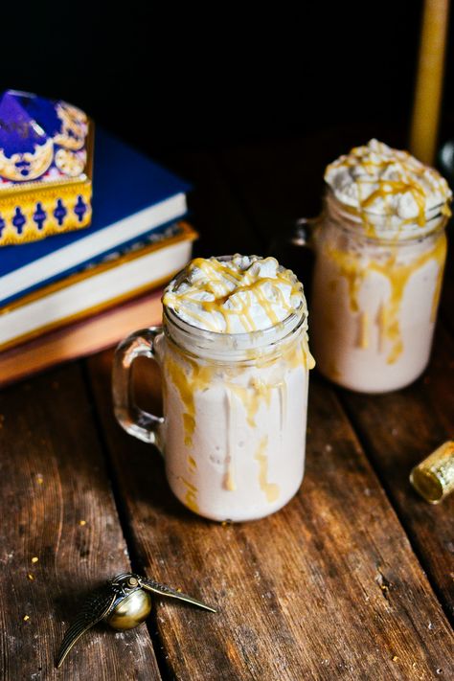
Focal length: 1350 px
the mug handle seen at x=124, y=387 how wide
A: 0.054 m
B: 0.099 m
C: 0.029 m
=> C
Give me the longest visible dimension of the gold metal ball.
A: 0.025 m
B: 0.012 m
=> A
Let me know whether the butterbeer ice cream drink seen at x=234, y=386 exceeds 0.031 m in width.
A: No
B: Yes
=> B
Tell me how long the butterbeer ice cream drink seen at x=234, y=386 is, end to end.
A: 0.236 m
B: 0.137 m
C: 0.080 m
=> B
